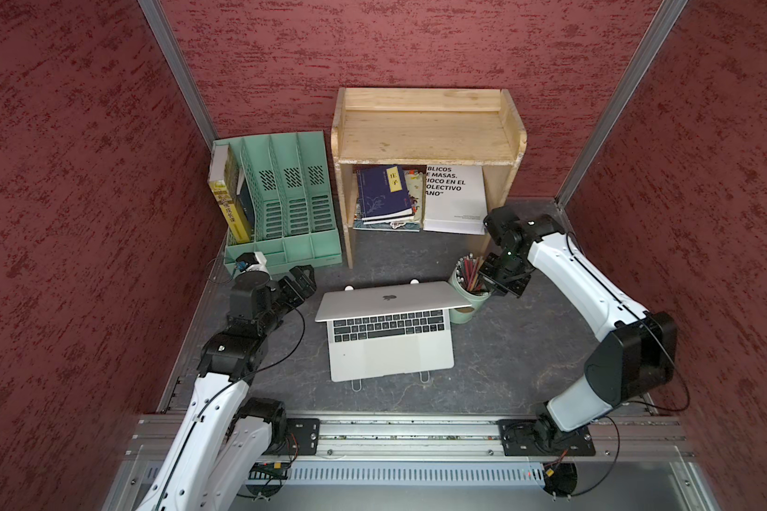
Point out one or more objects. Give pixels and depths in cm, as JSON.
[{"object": "dark blue book", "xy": [383, 192], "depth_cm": 90.8}, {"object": "yellow book", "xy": [223, 176], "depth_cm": 91.2}]
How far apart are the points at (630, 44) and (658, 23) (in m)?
0.065
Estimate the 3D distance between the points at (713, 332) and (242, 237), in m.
1.198
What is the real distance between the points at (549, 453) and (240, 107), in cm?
118.0
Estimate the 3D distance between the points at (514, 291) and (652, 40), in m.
0.713
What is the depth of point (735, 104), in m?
0.651
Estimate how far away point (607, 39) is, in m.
0.850
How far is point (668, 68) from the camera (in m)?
0.812
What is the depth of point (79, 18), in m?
0.615
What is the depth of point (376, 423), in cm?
78.9
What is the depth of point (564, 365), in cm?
86.5
